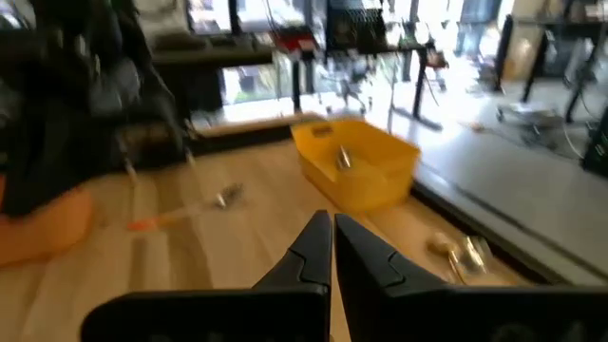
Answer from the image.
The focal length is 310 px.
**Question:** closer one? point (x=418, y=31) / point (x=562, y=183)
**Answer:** In this photo, of point (x=418, y=31) and point (x=562, y=183), the one closer to the camera is point (x=562, y=183).

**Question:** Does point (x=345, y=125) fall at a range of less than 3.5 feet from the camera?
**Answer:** yes

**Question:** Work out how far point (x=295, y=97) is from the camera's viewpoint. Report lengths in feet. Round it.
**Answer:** Relative to the camera, point (x=295, y=97) sits at a depth of 9 feet.

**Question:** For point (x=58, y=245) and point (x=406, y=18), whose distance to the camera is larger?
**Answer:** As for point (x=58, y=245) and point (x=406, y=18), the farther away is point (x=406, y=18).

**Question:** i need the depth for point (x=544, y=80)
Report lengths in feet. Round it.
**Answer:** From where the picture was taken, point (x=544, y=80) is about 12 feet away.

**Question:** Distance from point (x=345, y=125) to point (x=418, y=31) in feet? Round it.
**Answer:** A string stretched from point (x=418, y=31) to point (x=345, y=125) would measure 13 feet.

